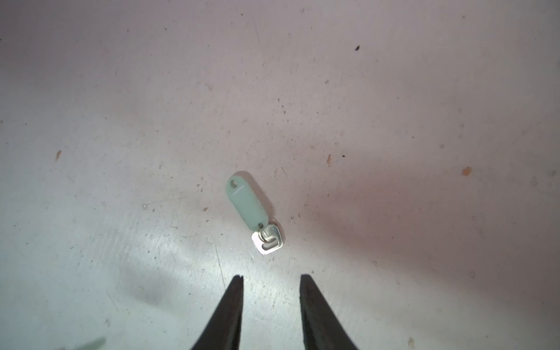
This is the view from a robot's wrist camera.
> What's the camera's distance to the surface at (156, 250), in mm?
About 173 mm from the camera.
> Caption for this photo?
A small pale green tag with a metal end lies on a speckled, pale surface below two dark gripper fingers.
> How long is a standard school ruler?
About 30 cm (12 inches)
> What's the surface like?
Pale, smooth and dirty, with scattered specks
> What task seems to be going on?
Picking up a small object
> Estimate how far from the lens the pale green oval tag at pixel (246, 206) is. Use mm.
Its depth is about 169 mm.
